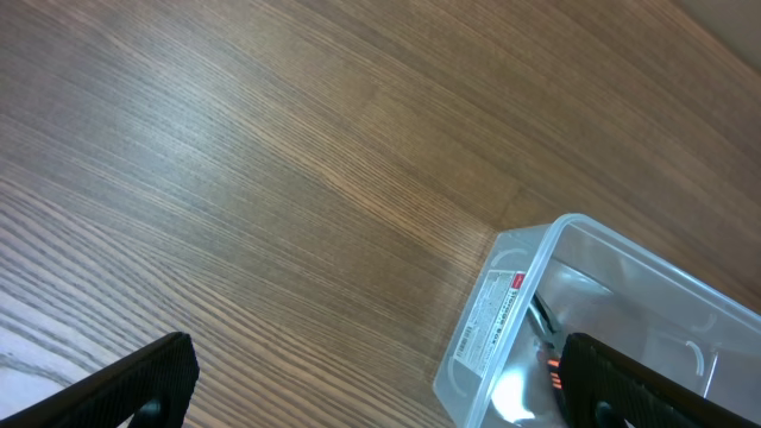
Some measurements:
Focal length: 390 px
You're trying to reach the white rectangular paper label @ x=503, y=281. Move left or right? Right, I think.
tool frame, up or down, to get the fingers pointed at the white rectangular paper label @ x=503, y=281 Move down.
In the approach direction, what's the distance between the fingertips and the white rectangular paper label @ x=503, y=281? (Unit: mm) I'd say 178 millimeters.
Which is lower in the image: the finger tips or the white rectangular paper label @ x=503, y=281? In the image, the finger tips appear lower than the white rectangular paper label @ x=503, y=281.
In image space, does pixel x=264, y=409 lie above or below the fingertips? Pixel x=264, y=409 appears below the fingertips in the photo.
